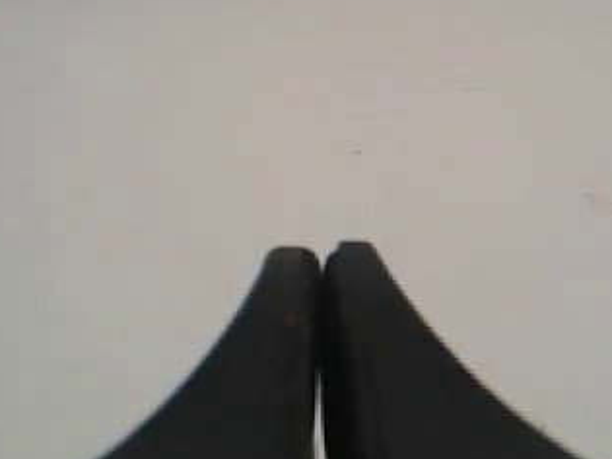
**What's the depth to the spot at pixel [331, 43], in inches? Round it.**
It's about 21 inches away.

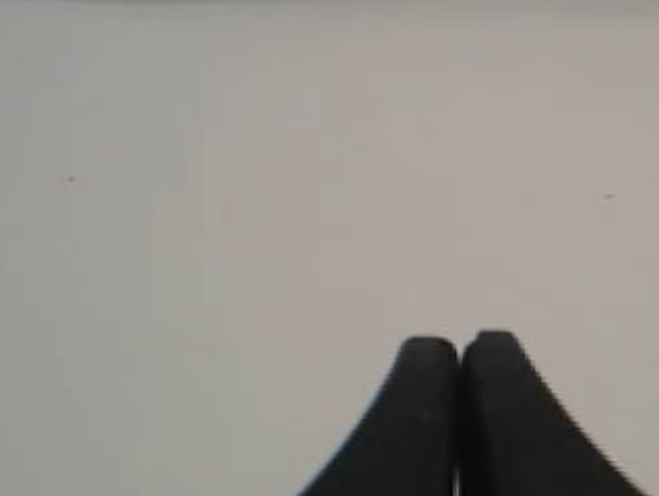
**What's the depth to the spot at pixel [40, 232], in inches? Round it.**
It's about 18 inches away.

